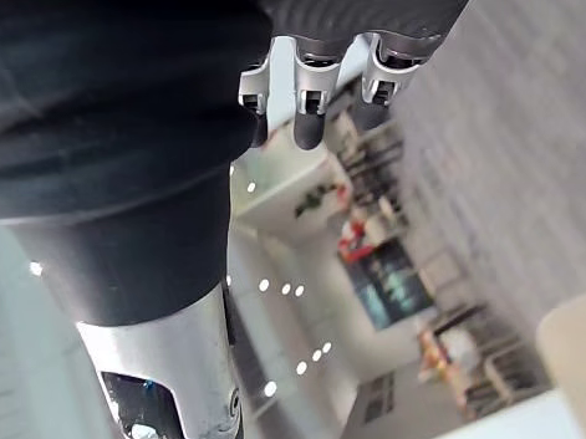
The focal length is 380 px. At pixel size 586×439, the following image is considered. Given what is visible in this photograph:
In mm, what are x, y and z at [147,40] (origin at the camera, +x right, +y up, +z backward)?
(-17, 22, -44)

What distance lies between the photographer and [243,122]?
0.062m

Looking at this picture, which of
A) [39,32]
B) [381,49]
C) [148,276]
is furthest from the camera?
[381,49]

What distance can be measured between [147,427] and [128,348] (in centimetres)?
1.9

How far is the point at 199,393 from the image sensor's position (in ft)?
0.232

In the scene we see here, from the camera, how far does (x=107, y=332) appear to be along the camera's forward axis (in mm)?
62

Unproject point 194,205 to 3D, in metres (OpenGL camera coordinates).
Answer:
(-0.016, 0.002, -0.059)

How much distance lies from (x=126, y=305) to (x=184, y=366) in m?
0.017

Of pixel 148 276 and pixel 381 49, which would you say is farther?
pixel 381 49

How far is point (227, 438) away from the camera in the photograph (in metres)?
0.080

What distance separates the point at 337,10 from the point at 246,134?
3.8 centimetres

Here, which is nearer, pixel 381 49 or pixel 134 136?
pixel 134 136

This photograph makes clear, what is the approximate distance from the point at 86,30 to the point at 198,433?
0.238 ft

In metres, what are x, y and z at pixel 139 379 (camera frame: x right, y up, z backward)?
(-0.028, -0.029, -0.066)

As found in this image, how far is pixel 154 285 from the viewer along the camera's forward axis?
0.195 feet

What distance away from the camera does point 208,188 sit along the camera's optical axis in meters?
0.060

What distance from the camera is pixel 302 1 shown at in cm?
7.4

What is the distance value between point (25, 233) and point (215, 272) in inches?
1.22

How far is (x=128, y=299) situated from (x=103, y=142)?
0.086 ft

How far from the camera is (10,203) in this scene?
0.048m

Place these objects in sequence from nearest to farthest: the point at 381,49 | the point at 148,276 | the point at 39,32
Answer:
1. the point at 39,32
2. the point at 148,276
3. the point at 381,49

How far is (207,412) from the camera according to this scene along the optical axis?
7.3 cm
